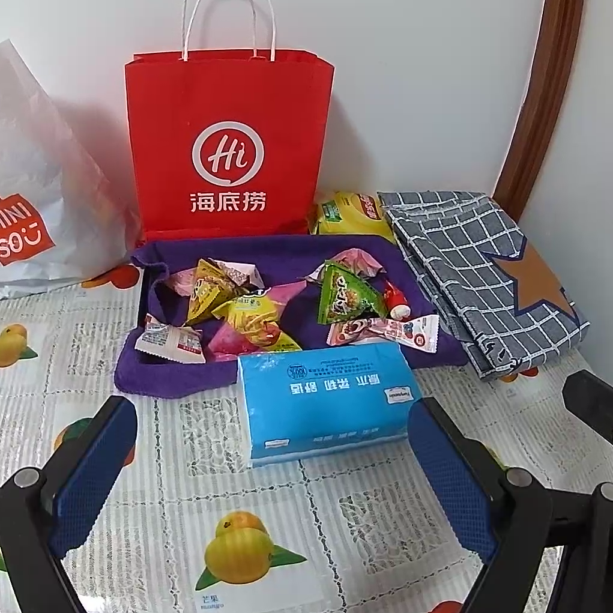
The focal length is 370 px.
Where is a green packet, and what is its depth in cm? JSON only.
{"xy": [346, 296], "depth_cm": 39.5}
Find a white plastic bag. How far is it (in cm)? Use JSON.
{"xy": [6, 185], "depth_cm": 30.7}
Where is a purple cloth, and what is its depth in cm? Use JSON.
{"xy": [283, 258], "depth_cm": 50.1}
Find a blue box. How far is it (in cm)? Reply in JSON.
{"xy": [313, 401], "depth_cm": 28.5}
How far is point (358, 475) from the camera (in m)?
0.296
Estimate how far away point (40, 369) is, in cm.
34.5
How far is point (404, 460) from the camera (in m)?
0.308
